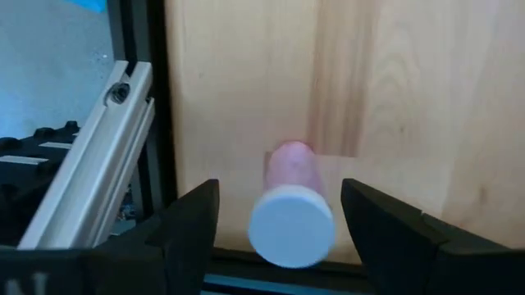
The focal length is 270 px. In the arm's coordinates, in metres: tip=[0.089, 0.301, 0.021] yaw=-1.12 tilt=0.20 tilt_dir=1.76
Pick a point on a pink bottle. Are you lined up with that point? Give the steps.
Pink bottle: pixel (291, 215)
Going straight down, the gripper lands at: (287, 190)
Gap right in the picture ~ 0.005 m
Gap up in the picture ~ 0.011 m, ignoring height (the point only appears below the landing spot because of the viewpoint)
Picture right, in the arm's axes = (cos(yaw), sin(yaw)) = (cos(-1.12), sin(-1.12)) = (0.436, -0.900)
Picture up, in the arm's axes = (-sin(yaw), cos(yaw)) = (0.900, 0.436)
Move = gap right * picture right + gap up * picture up = 0.005 * (0.436, -0.900) + 0.011 * (0.900, 0.436) = (0.012, 0.000) m
New position = tip + move = (0.089, 0.301) + (0.012, 0.000) = (0.101, 0.301) m
Length of the move = sqrt(0.012**2 + 0.000**2) = 0.012 m
Lined up (within 0.02 m)? 0.012 < 0.02, so yes
